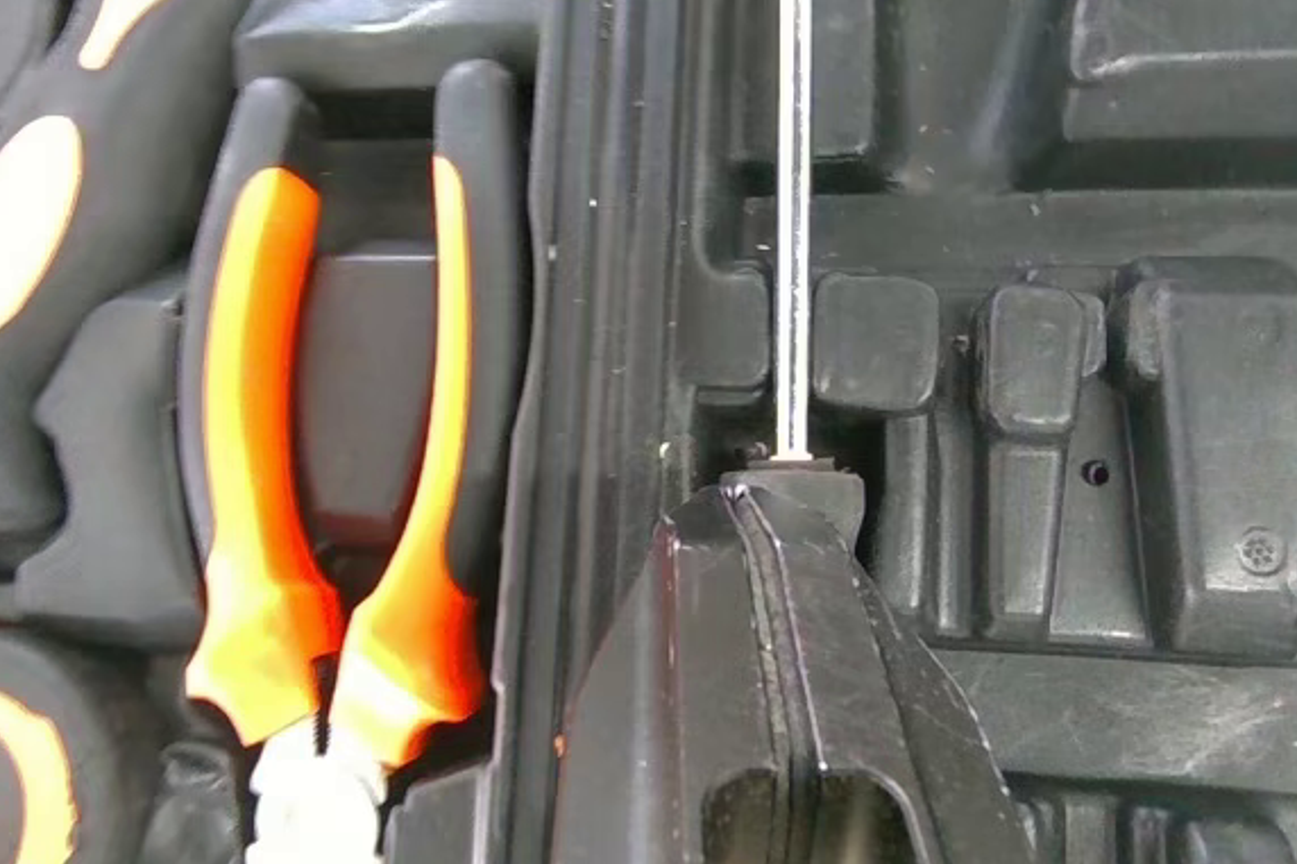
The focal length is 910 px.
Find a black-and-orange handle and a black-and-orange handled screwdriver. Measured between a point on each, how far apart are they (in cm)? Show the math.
Black-and-orange handle: pixel (413, 674), depth ≈ 11.9 cm
Black-and-orange handled screwdriver: pixel (85, 198), depth ≈ 13.6 cm
Gap across the image ≈ 8.8 cm
Depth gap = 13.6 - 11.9 = 1.7 cm
Total distance = √(gap across the image² + depth gap²) = √(8.8² + 1.7²) = 9.0 cm
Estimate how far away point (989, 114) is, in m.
0.135
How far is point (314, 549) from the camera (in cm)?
13.6
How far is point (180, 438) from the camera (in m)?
0.133
